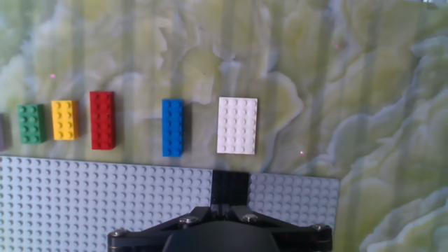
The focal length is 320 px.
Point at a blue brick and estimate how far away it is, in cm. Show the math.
Position in the image: (171, 105)
Endpoints: (172, 99), (172, 156)
Apparent size = 156 − 99 = 57 px
Physical size ≈ 4.7 cm
Depth = focal length × physical size ÷ apparent size = 320 × 4.7 ÷ 57 = 26.4 cm
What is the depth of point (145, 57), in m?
0.26
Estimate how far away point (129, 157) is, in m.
0.27
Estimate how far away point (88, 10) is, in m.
0.25
